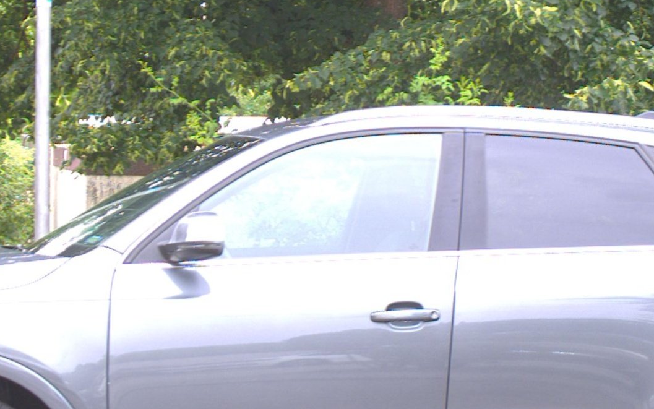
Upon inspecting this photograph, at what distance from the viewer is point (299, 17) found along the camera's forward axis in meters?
13.1

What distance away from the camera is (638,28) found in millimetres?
10413

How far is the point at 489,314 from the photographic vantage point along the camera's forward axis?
6.51 m

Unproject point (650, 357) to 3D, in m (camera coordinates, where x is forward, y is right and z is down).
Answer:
(6.54, 0.99, 0.46)

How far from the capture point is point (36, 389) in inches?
246

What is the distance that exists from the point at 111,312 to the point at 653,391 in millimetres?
1672

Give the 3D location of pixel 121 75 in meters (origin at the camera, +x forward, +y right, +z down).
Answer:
(12.06, -1.17, -0.73)

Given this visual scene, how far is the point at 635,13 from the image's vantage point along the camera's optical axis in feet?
33.7

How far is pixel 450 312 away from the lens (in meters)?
6.48

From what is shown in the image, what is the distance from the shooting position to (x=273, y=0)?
12327 millimetres

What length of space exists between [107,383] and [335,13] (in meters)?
8.72

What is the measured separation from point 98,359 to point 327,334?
692 millimetres

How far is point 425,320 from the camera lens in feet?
21.1

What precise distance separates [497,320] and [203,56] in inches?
217

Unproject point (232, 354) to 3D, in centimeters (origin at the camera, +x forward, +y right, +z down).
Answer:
(634, -28, 45)

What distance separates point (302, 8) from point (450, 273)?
679cm

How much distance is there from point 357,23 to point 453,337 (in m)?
6.52

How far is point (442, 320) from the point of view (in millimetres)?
6512
